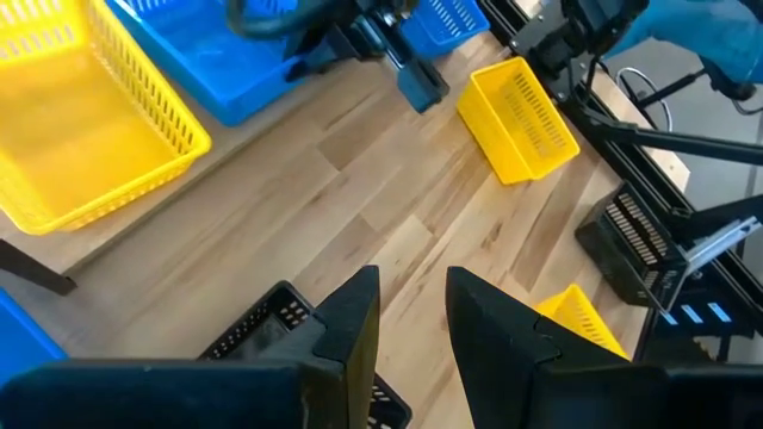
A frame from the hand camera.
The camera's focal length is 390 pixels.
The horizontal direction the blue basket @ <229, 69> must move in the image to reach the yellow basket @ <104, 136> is left.
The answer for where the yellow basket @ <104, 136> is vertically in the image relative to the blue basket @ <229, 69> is down.
